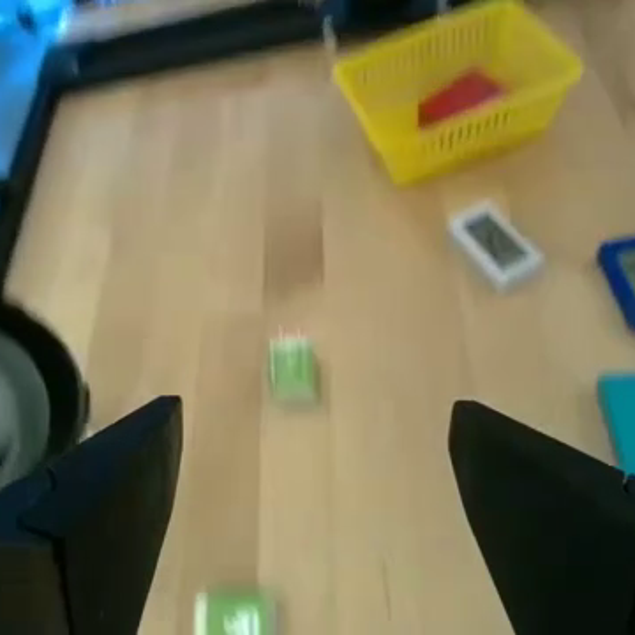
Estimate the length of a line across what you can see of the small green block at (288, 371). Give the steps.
Physical span ≈ 3.3 cm
Endpoints: (267, 371), (318, 371)
Apparent span = 318 − 267 = 51 px
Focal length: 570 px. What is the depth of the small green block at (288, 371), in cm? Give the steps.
Depth = focal length × physical span / apparent span = 570 × 3.3 / 51 = 36.9 cm
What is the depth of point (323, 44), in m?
0.573
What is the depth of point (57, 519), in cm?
6.1
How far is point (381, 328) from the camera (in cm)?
39.8
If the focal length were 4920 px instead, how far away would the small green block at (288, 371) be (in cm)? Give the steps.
Depth = focal length × physical span / apparent span = 4920 × 3.3 / 51 = 318.4 cm
